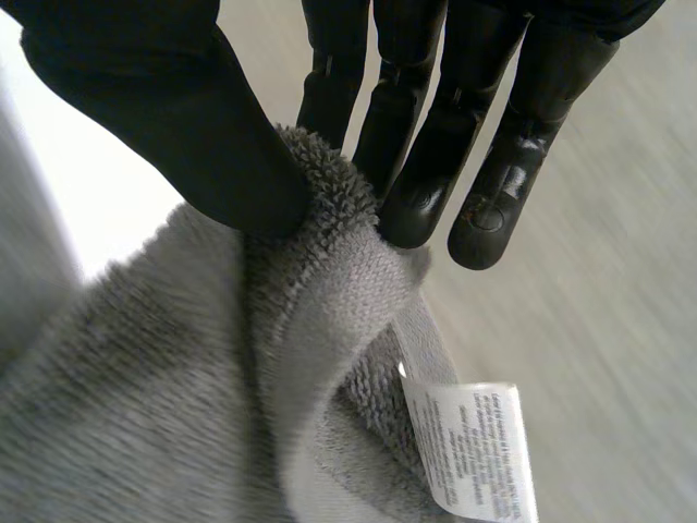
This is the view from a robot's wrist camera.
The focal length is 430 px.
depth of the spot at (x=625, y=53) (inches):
22.3
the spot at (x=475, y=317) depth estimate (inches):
23.9
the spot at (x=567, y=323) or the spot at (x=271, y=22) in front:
spot at (x=567, y=323)
